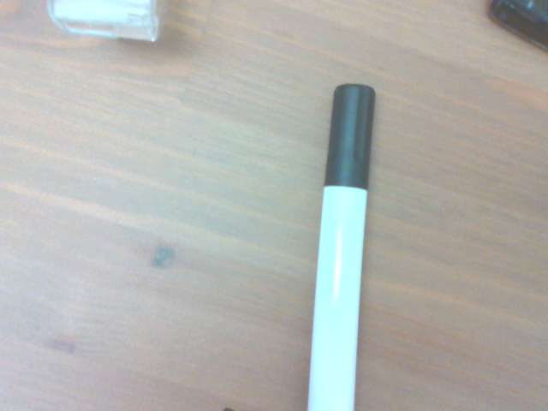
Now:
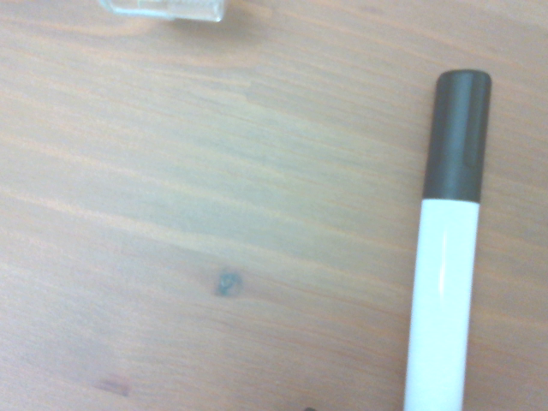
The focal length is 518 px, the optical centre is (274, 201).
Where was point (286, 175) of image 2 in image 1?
[213, 166]
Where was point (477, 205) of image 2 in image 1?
[365, 192]
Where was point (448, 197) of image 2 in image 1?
[342, 184]
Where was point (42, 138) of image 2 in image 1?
[4, 131]
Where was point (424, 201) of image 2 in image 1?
[325, 188]
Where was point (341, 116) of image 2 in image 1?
[259, 118]
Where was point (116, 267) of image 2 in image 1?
[66, 242]
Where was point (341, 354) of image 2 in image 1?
[257, 315]
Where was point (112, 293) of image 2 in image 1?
[62, 263]
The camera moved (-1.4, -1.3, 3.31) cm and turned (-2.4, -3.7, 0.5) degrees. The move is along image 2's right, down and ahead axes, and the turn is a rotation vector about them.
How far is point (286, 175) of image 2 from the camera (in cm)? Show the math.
Match in image 1: (213, 166)
Lens distortion: small
Corrected for the turn = (213, 166) rotated by (2.4, 3.7, -0.5) degrees = (246, 145)
Shift in x = 246 - 286 = -40 px
Pixels from centre = 246 - 274 = -28 px
Depth = (focal length * move right - pixels from centre * move ahead) / shift = (518 * (-1.4) - (-28) * 3.31) / (-40) = (-725.2 - (-92.68)) / (-40) = -632.52 / (-40) = 15.8 cm
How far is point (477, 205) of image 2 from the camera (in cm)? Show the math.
Match in image 1: (365, 192)
Lens distortion: small
Corrected for the turn = (365, 192) rotated by (2.4, 3.7, -0.5) degrees = (400, 169)
Shift in x = 400 - 477 = -77 px
Pixels from centre = 400 - 274 = 126 px
Depth = (focal length * move right - pixels from centre * move ahead) / shift = (518 * (-1.4) - 126 * 3.31) / (-77) = (-725.2 - 417.06) / (-77) = -1142.26 / (-77) = 14.8 cm
